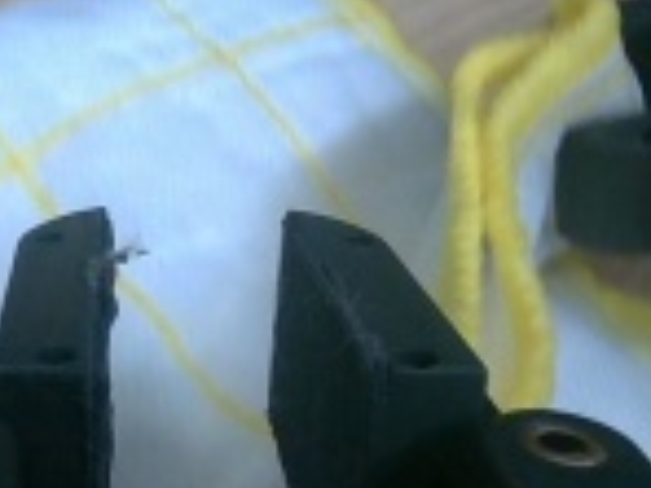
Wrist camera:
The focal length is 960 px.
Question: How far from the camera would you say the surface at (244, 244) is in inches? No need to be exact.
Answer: The distance from the camera to the surface at (244, 244) is 6 in.

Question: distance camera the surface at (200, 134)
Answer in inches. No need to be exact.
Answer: The distance from the camera to the surface at (200, 134) is 6 in.

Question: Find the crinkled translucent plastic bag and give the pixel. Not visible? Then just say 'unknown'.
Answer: unknown

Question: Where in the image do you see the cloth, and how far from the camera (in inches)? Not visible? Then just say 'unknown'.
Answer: (54, 112), 5 in

